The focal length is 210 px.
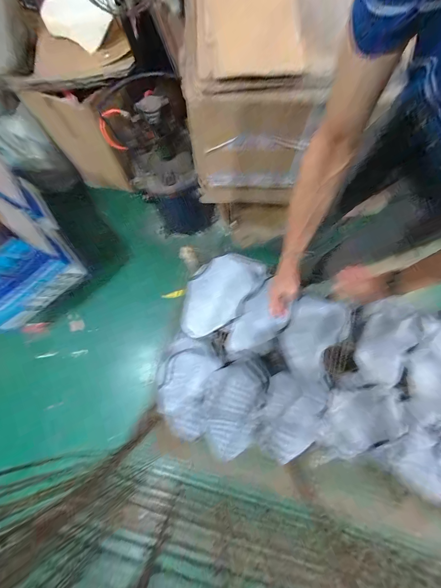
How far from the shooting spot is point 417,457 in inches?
26.08

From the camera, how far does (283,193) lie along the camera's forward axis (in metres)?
0.927

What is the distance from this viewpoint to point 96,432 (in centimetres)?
115.3

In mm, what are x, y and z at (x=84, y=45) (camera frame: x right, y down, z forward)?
(-727, -1328, 1112)

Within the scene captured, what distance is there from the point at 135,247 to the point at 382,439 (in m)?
1.402

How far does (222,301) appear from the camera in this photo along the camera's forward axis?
0.713 m

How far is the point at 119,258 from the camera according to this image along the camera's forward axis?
121.1 cm

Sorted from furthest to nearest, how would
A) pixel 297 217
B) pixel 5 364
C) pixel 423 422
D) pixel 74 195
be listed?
pixel 74 195, pixel 5 364, pixel 423 422, pixel 297 217

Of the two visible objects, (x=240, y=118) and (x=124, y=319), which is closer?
(x=240, y=118)

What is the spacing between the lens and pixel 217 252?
1.284m

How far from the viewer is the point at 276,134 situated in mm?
689

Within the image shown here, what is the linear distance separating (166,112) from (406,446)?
4.670ft

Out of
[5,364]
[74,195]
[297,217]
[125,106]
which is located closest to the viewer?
[297,217]

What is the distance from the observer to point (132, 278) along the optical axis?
1.261 metres

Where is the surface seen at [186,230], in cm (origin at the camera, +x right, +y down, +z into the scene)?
(-21.1, -39.2, 128.7)

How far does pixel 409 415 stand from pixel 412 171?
718 mm

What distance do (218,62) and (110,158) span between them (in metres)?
1.060

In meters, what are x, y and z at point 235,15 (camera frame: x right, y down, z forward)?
(0.045, -0.819, 0.612)

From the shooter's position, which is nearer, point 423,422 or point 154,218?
point 423,422

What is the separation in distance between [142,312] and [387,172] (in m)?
1.292

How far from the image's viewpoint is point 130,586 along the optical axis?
43.8 cm

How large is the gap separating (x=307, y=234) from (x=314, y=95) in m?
0.495

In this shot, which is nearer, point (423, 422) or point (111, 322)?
point (423, 422)
